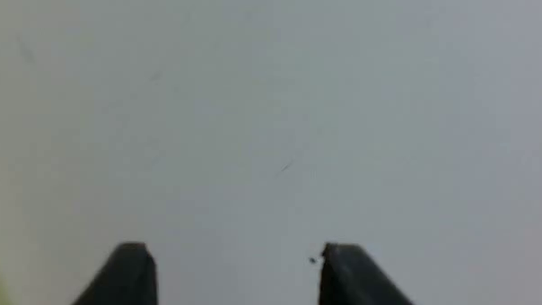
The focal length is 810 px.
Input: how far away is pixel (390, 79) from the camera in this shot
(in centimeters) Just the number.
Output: 48.6
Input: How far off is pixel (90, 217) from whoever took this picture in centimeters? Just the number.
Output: 53.3
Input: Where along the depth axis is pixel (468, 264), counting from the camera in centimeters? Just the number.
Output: 52.6
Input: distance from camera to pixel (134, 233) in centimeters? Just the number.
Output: 53.3
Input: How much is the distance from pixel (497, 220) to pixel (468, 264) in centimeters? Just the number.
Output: 3.4
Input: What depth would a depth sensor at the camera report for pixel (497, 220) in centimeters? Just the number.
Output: 51.5
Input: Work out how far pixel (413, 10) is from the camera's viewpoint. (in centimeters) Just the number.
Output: 47.2
